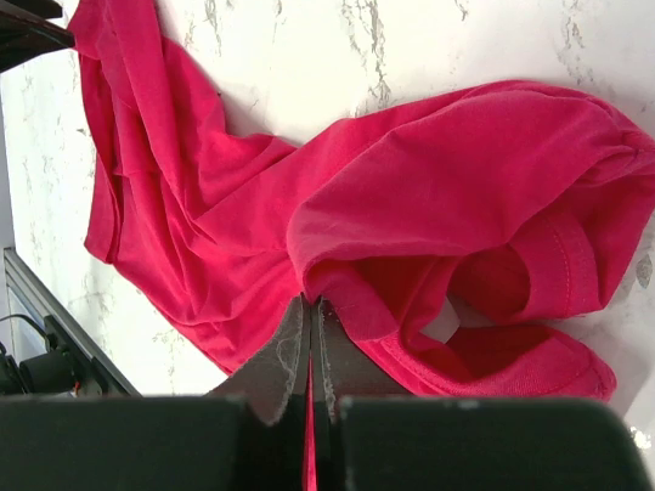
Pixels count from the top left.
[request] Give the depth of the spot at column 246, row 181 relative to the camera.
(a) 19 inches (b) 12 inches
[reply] (b) 12 inches
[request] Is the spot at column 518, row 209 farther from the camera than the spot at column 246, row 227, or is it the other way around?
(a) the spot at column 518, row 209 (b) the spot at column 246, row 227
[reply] (b) the spot at column 246, row 227
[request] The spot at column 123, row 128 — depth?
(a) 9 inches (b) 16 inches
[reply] (b) 16 inches
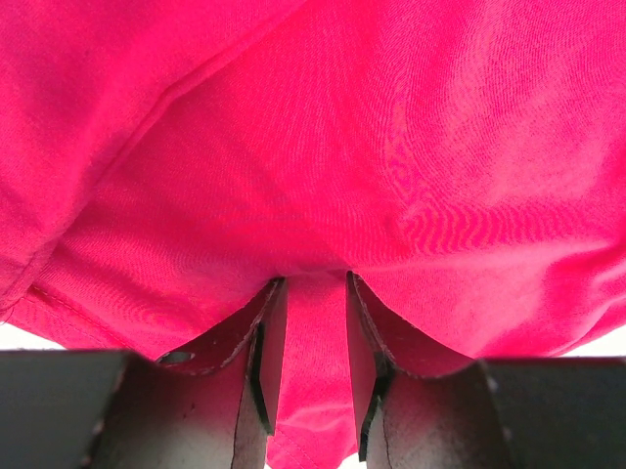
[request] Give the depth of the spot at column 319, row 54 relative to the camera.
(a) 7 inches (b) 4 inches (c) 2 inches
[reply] (b) 4 inches
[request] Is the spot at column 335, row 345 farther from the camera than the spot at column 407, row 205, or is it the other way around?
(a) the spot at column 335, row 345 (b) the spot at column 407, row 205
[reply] (a) the spot at column 335, row 345
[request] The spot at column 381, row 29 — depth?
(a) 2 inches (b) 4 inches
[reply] (b) 4 inches
